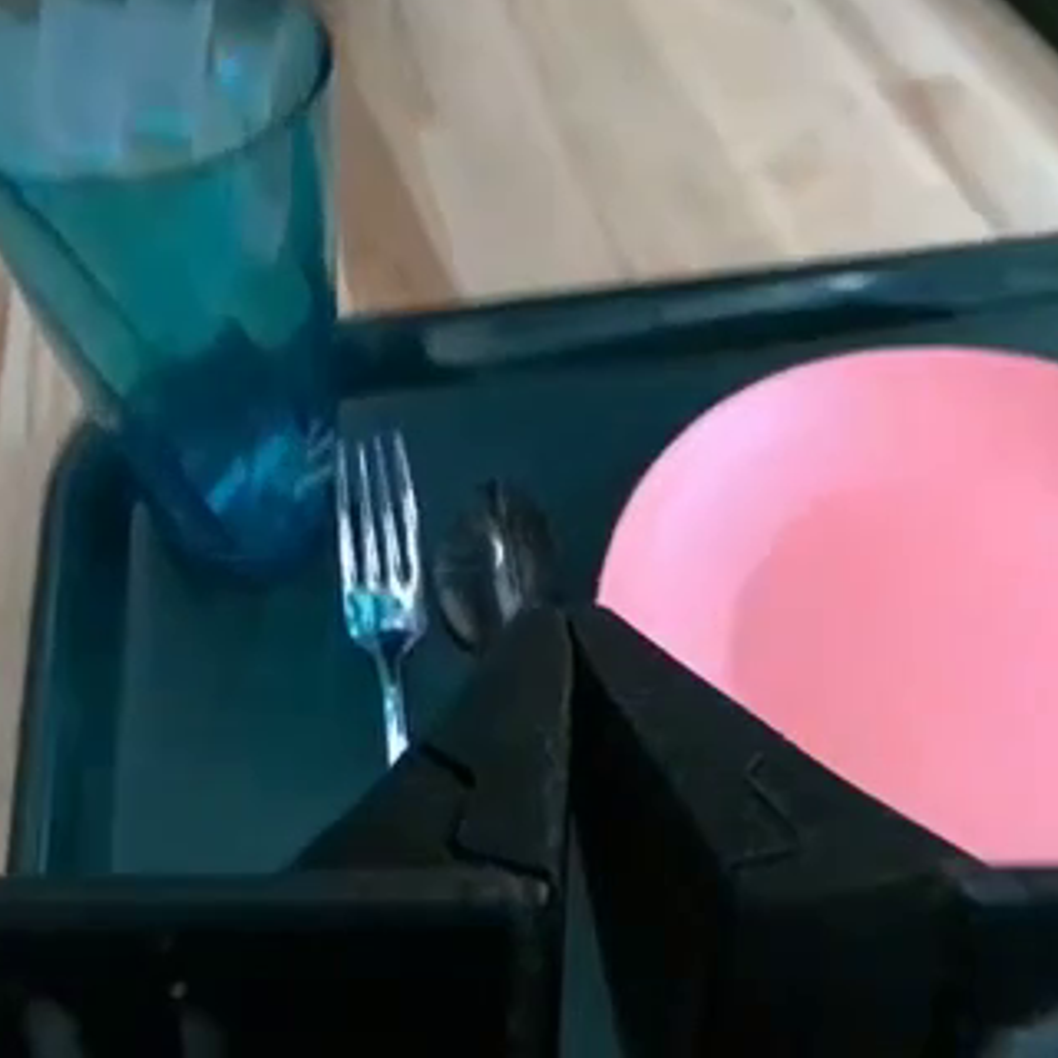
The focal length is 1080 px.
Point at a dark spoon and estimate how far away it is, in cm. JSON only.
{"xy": [494, 563], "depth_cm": 33.0}
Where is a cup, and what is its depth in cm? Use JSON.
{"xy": [127, 77], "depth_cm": 26.7}
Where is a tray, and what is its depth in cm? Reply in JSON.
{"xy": [200, 732], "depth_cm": 30.7}
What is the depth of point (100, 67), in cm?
26.5
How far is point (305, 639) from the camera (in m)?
0.326
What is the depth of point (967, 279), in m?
0.402
